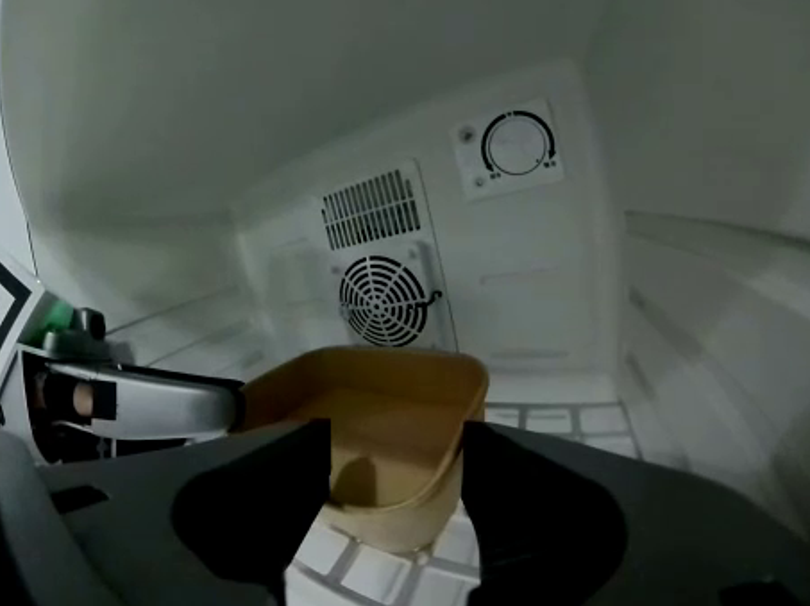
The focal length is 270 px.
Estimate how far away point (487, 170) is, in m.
0.162
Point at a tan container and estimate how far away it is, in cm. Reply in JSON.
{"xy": [397, 406], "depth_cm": 15.3}
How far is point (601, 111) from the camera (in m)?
0.109
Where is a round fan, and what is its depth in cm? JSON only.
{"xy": [385, 304], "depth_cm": 21.3}
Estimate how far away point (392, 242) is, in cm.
21.0
